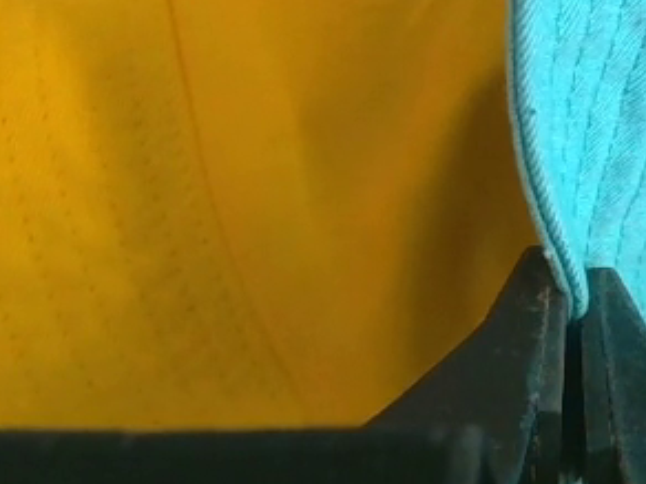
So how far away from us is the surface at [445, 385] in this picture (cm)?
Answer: About 9.3 cm.
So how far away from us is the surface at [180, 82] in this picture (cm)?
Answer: About 19.5 cm.
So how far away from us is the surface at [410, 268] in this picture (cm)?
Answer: About 16.7 cm.
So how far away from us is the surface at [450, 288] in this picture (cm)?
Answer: About 16.3 cm.
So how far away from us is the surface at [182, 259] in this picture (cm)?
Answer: About 18.9 cm.
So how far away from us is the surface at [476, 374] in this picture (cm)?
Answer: About 9.5 cm.
